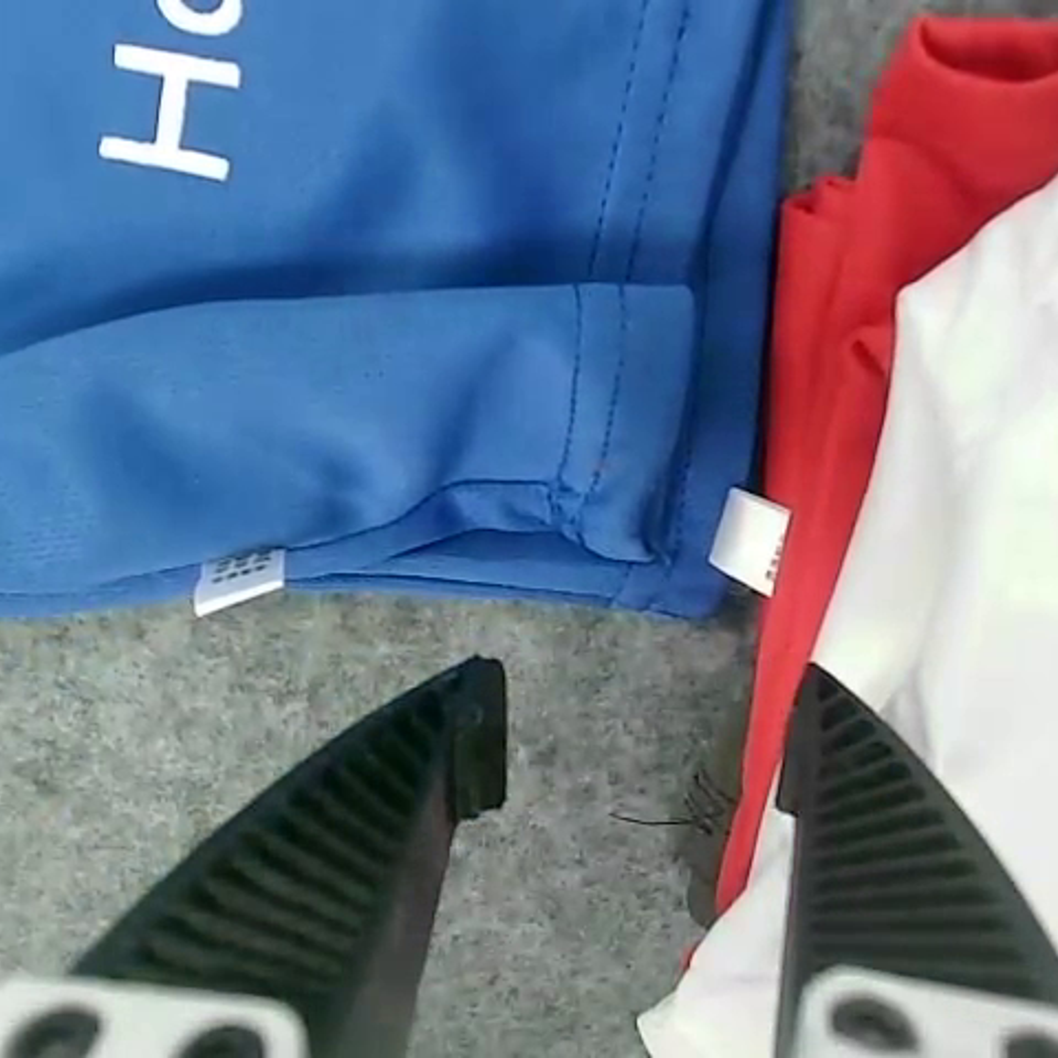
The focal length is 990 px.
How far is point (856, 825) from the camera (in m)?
0.099
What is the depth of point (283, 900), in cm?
8.8
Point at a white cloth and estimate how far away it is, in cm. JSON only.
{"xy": [1048, 605], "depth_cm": 11.5}
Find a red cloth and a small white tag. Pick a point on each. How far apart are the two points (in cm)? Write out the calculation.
Red cloth: at (984, 100), depth: about 12.7 cm
Small white tag: at (754, 523), depth: about 16.9 cm
Gap across the image: about 5.8 cm
Depth gap = 16.9 - 12.7 = 4.2 cm
Distance = sqrt(gap across the image^2 + depth gap^2) = sqrt(5.8^2 + 4.2^2) = 7.2 cm
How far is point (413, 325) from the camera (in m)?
0.156
